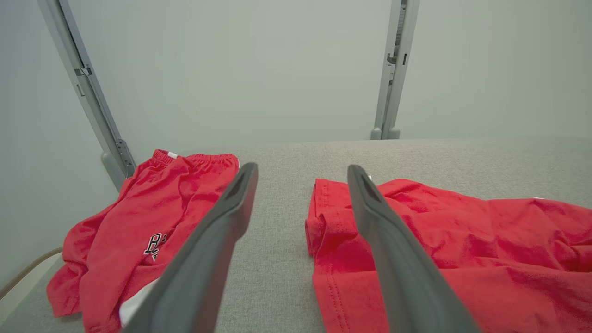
The camera's distance to point 58,137 comes out to 0.564 m.
The camera's distance to point 176,186 comes out to 0.312 m.
The camera's distance to point 432,25 comes out to 0.682 m.
